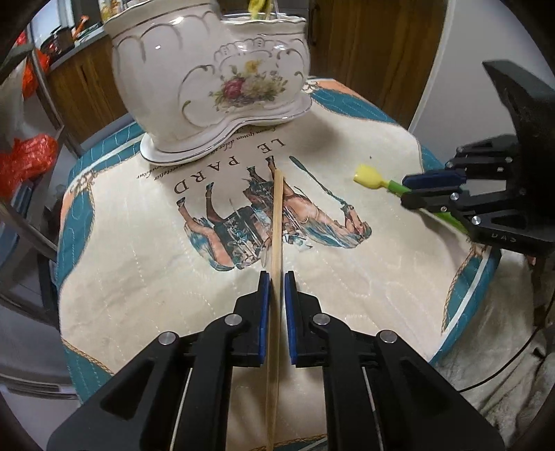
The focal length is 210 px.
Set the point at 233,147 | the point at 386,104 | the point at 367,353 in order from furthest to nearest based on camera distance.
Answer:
1. the point at 386,104
2. the point at 233,147
3. the point at 367,353

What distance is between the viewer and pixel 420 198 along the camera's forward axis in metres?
0.143

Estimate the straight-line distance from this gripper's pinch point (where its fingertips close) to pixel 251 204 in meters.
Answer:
0.061

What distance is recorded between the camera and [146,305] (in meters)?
0.117

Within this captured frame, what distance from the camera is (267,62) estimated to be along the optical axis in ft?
0.427

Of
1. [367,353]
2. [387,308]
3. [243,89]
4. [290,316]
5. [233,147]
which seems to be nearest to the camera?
[367,353]

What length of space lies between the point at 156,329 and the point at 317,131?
0.744 ft

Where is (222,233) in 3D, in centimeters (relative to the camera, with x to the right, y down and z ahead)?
(-3.7, 0.4, 14.6)

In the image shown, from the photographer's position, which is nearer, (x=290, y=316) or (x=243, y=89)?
(x=290, y=316)

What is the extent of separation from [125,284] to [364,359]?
153 mm

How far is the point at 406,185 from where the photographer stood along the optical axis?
161mm

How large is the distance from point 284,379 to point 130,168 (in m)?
0.230

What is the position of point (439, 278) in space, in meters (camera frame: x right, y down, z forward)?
(0.125, 0.039, 0.124)

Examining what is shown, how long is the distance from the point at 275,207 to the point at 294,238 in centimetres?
2.8

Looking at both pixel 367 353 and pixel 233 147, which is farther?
pixel 233 147

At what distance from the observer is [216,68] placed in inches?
4.47

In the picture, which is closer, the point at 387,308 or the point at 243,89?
the point at 387,308

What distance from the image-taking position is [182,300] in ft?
0.394

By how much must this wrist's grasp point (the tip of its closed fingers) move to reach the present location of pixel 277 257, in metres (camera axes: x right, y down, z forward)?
(0.002, -0.016, 0.005)

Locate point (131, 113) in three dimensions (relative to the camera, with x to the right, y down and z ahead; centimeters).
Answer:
(-11.3, -9.0, 12.2)

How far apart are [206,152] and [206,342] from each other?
14.8cm

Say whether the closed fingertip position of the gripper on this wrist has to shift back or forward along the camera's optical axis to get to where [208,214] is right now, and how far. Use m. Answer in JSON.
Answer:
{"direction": "forward", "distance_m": 0.024}

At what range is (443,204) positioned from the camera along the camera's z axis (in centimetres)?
12.5

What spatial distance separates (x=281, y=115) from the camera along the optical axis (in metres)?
0.185

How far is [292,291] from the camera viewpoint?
0.327ft

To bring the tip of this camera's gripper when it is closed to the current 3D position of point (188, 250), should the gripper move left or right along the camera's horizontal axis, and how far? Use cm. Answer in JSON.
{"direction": "left", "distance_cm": 6.0}

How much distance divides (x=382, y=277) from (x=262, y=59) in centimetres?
18.2
